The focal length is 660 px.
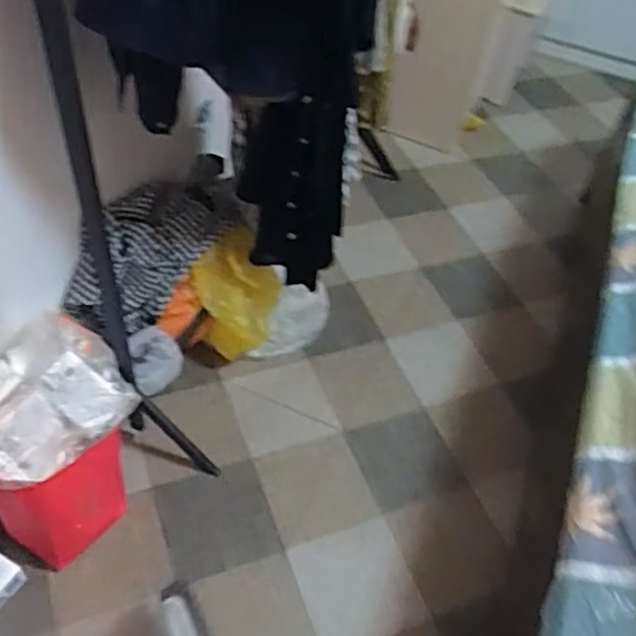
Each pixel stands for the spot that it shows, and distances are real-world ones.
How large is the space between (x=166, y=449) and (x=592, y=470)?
85.5 cm

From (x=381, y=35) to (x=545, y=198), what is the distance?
3.838ft

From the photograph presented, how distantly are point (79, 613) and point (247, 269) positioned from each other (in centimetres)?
73.7

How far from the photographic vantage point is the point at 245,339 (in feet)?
4.954

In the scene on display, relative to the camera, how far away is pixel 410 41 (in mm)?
1706

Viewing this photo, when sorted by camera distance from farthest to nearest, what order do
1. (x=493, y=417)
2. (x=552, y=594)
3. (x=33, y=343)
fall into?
1. (x=493, y=417)
2. (x=33, y=343)
3. (x=552, y=594)

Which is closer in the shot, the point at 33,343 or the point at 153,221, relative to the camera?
the point at 33,343

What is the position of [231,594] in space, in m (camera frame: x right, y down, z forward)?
(-0.161, 0.515, 1.227)

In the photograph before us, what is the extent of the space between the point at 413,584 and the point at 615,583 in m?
0.536

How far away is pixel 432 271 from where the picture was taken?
178.1 centimetres

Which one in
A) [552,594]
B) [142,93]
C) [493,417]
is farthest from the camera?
[493,417]

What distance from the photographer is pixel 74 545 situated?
1.201 metres

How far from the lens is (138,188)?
4.758ft

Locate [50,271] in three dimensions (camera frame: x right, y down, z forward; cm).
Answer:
(-50.6, -8.9, 124.8)

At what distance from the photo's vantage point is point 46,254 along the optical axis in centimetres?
122.8

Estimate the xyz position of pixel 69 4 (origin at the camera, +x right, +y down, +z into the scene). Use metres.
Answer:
(-0.303, -0.382, 0.804)

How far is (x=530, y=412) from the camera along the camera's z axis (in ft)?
4.867

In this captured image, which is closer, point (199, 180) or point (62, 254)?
point (62, 254)

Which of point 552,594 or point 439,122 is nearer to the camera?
point 552,594

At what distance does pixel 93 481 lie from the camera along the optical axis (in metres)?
1.205

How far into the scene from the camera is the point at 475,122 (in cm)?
218.8

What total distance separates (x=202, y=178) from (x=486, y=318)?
805 millimetres

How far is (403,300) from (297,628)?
0.880 meters
